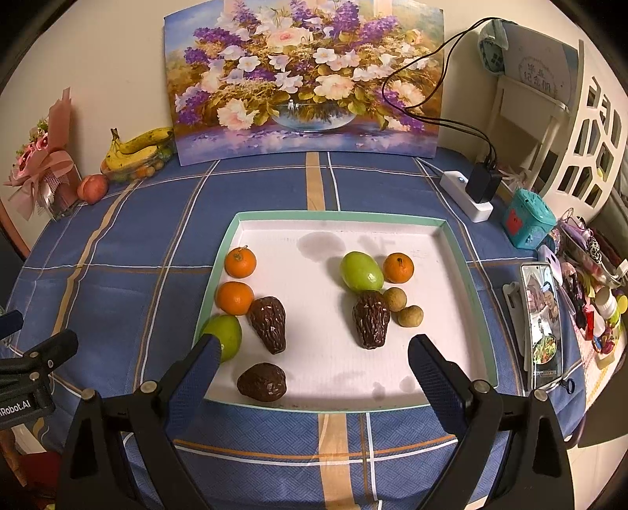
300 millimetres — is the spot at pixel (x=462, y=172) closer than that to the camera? Nope
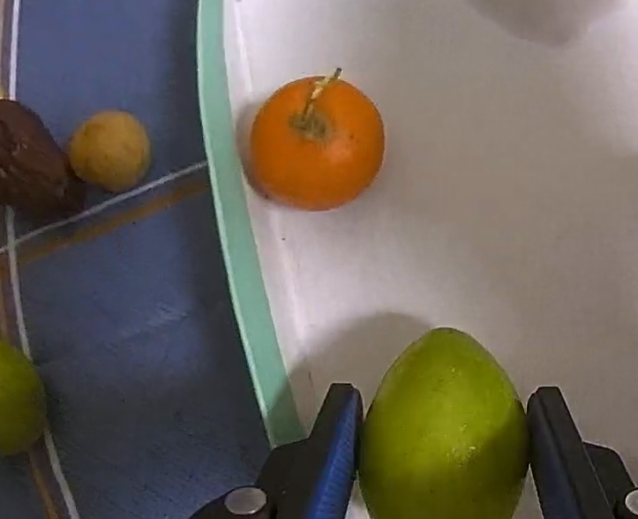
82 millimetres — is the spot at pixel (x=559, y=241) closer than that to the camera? Nope
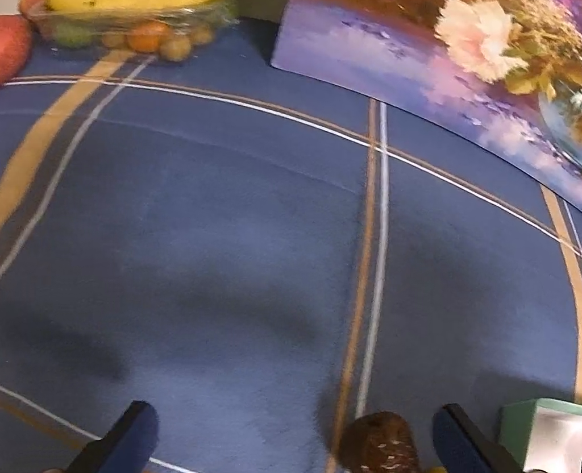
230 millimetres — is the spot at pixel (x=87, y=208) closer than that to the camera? Yep
